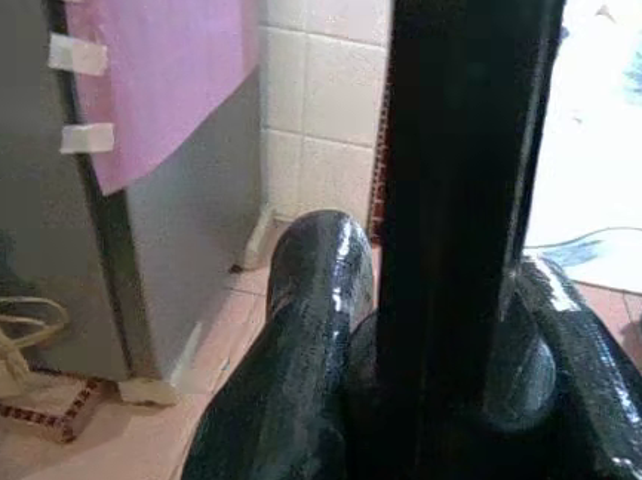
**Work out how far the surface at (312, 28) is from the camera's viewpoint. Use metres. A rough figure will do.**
1.25

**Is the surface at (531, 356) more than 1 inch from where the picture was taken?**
Yes

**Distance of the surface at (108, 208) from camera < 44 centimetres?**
No

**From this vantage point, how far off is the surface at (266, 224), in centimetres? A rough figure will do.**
142

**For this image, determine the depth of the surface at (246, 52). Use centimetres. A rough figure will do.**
112

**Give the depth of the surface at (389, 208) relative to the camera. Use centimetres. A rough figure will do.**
6

